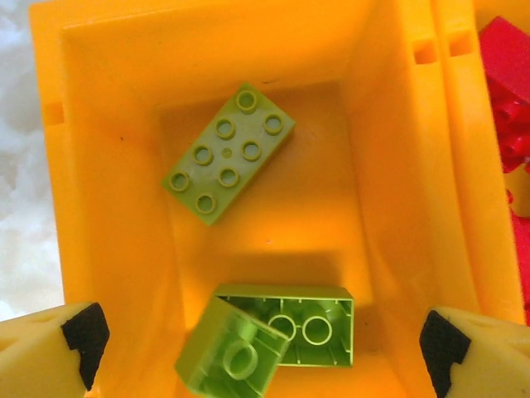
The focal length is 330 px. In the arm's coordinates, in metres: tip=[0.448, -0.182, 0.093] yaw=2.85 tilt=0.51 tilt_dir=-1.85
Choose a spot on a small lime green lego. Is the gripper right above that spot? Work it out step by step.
Small lime green lego: pixel (249, 128)
Spot straight below the gripper: (262, 279)
Offset right in the picture ≈ -0.007 m
Offset up in the picture ≈ 0.072 m
Picture right, in the arm's axes = (cos(yaw), sin(yaw)) = (cos(2.85), sin(2.85)) = (-0.958, 0.287)
Picture up, in the arm's axes = (-sin(yaw), cos(yaw)) = (-0.287, -0.958)
Move = offset right * picture right + offset up * picture up = -0.007 * (-0.958, 0.287) + 0.072 * (-0.287, -0.958) = (-0.014, -0.071) m
Goal = tip + move = (0.448, -0.182) + (-0.014, -0.071) = (0.434, -0.253) m
Distance to move = sqrt((-0.014)^2 + (-0.071)^2) = 0.072 m
Lined up (within 0.02 m)? 0.072 >= 0.02, so no
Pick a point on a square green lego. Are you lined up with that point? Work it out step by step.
Square green lego: pixel (233, 352)
Spot straight below the gripper: (262, 279)
Offset right in the picture ≈ -0.011 m
Offset up in the picture ≈ -0.021 m
Picture right, in the arm's axes = (cos(yaw), sin(yaw)) = (cos(2.85), sin(2.85)) = (-0.958, 0.287)
Picture up, in the arm's axes = (-sin(yaw), cos(yaw)) = (-0.287, -0.958)
Move = offset right * picture right + offset up * picture up = -0.011 * (-0.958, 0.287) + (-0.021) * (-0.287, -0.958) = (0.017, 0.017) m
Goal = tip + move = (0.448, -0.182) + (0.017, 0.017) = (0.465, -0.165) m
Distance to move = sqrt(0.017^2 + 0.017^2) = 0.024 m
Lined up (within 0.02 m)? 0.024 >= 0.02, so no
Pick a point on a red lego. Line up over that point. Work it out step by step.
Red lego: pixel (505, 45)
Spot straight below the gripper: (262, 279)
Offset right in the picture ≈ 0.084 m
Offset up in the picture ≈ 0.090 m
Picture right, in the arm's axes = (cos(yaw), sin(yaw)) = (cos(2.85), sin(2.85)) = (-0.958, 0.287)
Picture up, in the arm's axes = (-sin(yaw), cos(yaw)) = (-0.287, -0.958)
Move = offset right * picture right + offset up * picture up = 0.084 * (-0.958, 0.287) + 0.090 * (-0.287, -0.958) = (-0.106, -0.062) m
Goal = tip + move = (0.448, -0.182) + (-0.106, -0.062) = (0.342, -0.244) m
Distance to move = sqrt((-0.106)^2 + (-0.062)^2) = 0.123 m
Lined up before moving (within 0.02 m)? 0.123 >= 0.02, so no
